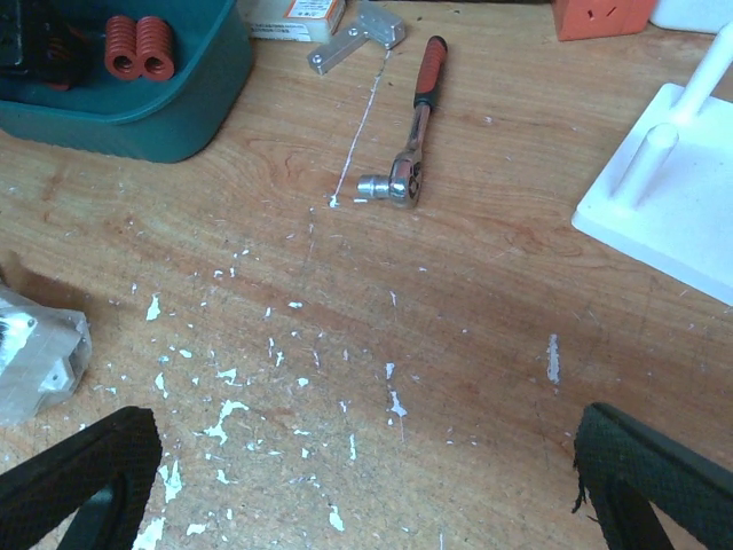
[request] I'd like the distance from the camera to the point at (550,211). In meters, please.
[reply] 0.281 meters
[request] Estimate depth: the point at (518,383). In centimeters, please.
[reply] 24.1 centimeters
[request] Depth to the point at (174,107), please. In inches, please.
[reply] 11.9 inches
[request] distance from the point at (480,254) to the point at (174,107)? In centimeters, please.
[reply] 22.7 centimeters
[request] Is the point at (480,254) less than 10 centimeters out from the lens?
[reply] no
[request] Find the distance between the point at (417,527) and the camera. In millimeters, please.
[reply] 220 millimeters
